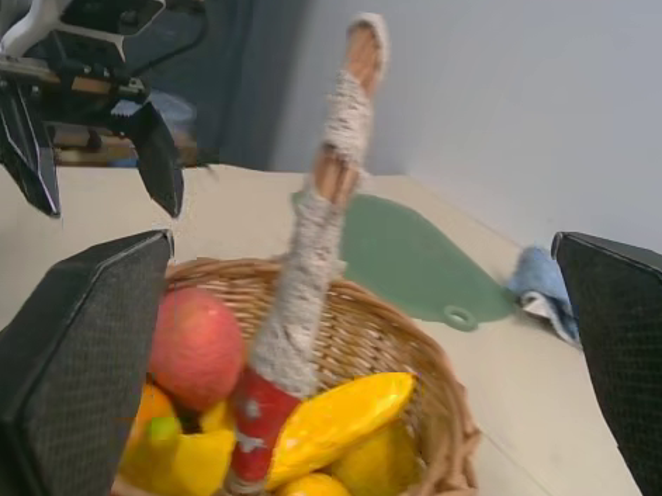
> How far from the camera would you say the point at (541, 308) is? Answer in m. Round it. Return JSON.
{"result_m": 0.61}
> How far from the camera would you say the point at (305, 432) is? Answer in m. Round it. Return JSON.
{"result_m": 0.28}
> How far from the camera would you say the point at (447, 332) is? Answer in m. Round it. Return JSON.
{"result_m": 0.55}
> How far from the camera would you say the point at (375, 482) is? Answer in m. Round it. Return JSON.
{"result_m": 0.29}
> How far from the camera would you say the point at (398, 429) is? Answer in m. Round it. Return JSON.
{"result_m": 0.31}
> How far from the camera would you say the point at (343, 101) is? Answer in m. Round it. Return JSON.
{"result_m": 0.17}
